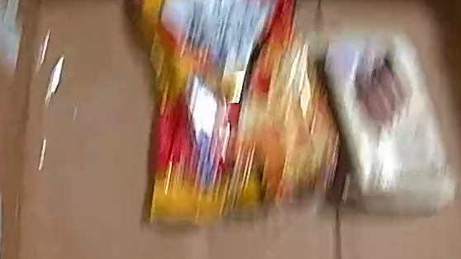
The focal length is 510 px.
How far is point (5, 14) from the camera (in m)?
0.258
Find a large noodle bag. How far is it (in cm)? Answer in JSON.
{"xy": [244, 132], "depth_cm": 28.0}
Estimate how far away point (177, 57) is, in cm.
28.8
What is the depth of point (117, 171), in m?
0.308
